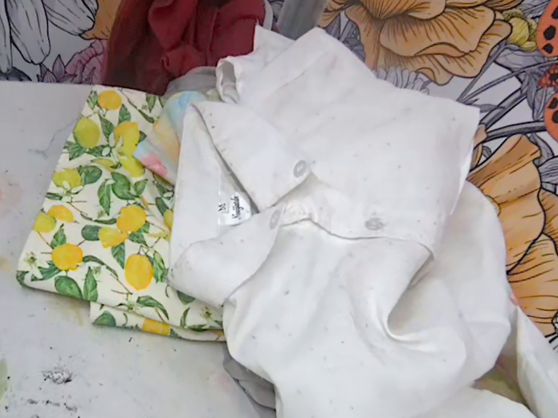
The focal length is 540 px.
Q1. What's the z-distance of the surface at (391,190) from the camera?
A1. 41.1 centimeters

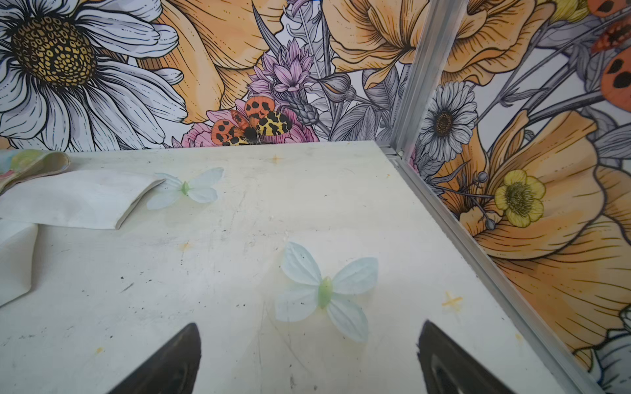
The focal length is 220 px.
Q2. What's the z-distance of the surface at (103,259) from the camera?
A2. 22.9 centimeters

